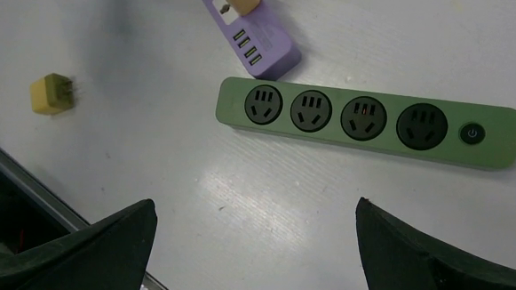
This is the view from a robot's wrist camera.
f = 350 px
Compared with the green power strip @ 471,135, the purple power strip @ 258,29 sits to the left in the photo.
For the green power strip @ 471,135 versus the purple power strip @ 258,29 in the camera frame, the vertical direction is down.
